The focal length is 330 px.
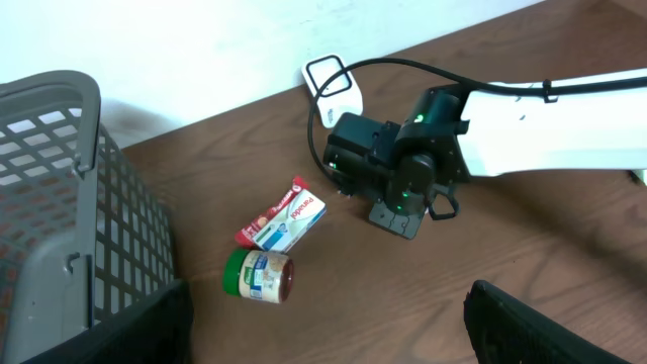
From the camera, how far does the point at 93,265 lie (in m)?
0.262

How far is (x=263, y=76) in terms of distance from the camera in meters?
0.693

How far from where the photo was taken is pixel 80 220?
11.02 inches

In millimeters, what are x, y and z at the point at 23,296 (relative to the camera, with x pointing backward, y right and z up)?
(-485, -452, -171)

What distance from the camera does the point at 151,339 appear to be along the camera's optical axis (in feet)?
0.254

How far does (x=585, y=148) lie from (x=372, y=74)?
571mm

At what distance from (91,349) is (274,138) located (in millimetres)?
622

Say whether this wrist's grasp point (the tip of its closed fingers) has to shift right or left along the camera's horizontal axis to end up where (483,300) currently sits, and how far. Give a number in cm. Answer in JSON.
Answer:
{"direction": "right", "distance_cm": 4.2}

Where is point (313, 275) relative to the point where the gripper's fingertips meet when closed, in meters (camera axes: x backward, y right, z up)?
(-0.412, -0.019, -0.110)

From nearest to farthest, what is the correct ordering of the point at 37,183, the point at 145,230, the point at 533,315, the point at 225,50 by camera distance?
the point at 533,315 → the point at 145,230 → the point at 37,183 → the point at 225,50

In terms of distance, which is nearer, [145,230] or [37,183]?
[145,230]

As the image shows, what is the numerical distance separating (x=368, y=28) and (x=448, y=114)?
0.515 metres

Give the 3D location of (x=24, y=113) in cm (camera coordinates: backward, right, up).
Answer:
(-38.4, -35.7, 8.1)

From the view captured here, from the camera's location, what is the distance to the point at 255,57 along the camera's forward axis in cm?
65.1

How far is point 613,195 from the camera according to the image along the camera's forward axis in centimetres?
53.6

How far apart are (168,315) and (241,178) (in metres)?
0.550

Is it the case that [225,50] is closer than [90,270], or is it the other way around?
[90,270]

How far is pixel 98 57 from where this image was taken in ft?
1.774

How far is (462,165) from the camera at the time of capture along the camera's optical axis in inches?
10.56

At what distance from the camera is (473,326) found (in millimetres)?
91

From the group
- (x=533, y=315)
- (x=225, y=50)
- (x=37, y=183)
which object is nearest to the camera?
(x=533, y=315)

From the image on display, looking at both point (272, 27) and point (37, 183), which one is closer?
point (37, 183)

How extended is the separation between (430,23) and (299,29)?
321mm

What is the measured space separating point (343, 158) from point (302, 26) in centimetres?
40.2

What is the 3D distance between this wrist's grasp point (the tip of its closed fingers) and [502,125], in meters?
0.211

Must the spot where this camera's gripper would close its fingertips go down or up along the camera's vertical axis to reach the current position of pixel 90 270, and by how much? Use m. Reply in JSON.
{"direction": "down", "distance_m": 0.037}

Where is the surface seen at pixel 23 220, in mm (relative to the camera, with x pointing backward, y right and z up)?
(-494, -460, -59)
